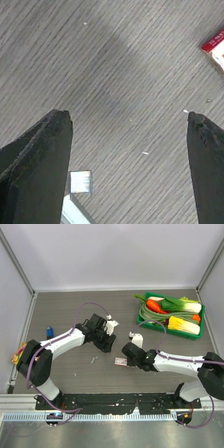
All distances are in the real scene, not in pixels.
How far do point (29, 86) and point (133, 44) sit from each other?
5.9 cm

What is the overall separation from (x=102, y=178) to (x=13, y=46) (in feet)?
0.303

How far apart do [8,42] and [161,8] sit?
0.080 meters

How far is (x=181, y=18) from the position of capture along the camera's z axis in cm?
19.5

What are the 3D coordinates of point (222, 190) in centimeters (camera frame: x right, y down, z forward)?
(2.8, 1.9, 9.3)

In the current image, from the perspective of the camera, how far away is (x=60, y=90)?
201mm

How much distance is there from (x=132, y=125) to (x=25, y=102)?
61 millimetres

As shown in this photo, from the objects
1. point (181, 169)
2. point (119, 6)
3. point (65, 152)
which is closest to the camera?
point (65, 152)

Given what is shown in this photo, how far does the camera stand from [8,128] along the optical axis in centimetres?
20.4

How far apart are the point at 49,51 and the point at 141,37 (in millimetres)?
49

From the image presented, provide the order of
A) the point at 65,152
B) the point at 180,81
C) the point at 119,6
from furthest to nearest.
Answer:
the point at 180,81
the point at 119,6
the point at 65,152

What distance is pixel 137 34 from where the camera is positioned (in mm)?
195

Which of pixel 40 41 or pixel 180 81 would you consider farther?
pixel 180 81

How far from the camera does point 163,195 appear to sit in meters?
0.238

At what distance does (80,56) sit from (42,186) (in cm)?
10.2

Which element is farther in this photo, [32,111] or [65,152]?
[32,111]

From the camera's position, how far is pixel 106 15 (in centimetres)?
18.8

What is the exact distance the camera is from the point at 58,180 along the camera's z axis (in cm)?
12.8

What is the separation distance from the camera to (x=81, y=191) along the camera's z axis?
22.6 cm

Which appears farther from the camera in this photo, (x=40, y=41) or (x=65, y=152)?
(x=40, y=41)

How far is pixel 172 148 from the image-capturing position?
0.226m

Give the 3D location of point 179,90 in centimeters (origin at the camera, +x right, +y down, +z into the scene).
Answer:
(3.9, -1.3, 21.2)

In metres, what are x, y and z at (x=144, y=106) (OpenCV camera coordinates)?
(0.018, -0.004, 0.212)
